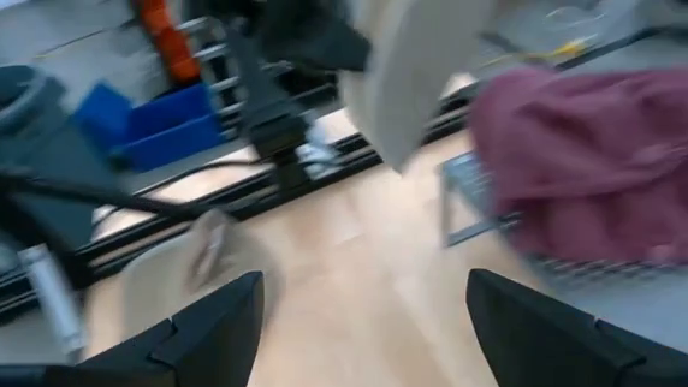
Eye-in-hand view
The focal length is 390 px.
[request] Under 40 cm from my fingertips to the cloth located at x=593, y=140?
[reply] Yes
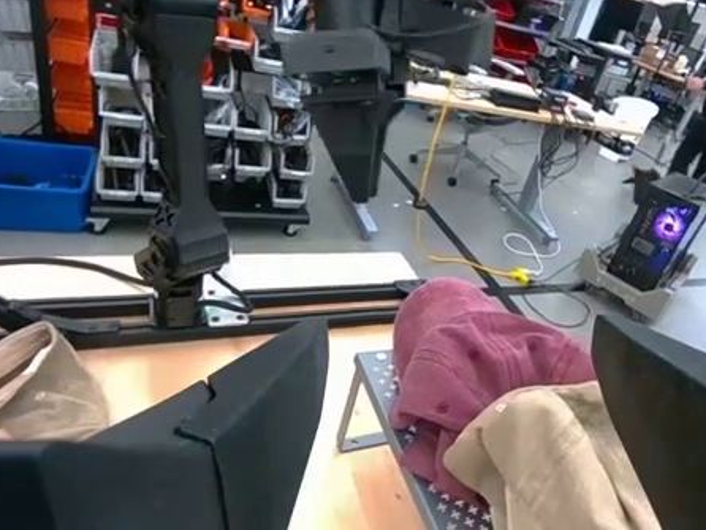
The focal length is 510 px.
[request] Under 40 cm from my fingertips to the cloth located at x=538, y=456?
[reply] Yes
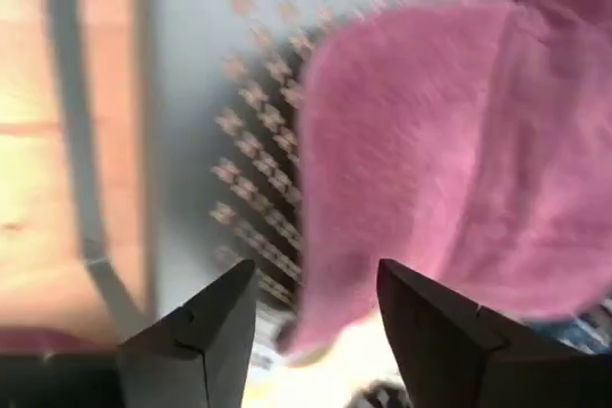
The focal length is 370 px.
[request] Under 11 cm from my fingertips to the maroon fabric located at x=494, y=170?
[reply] Yes
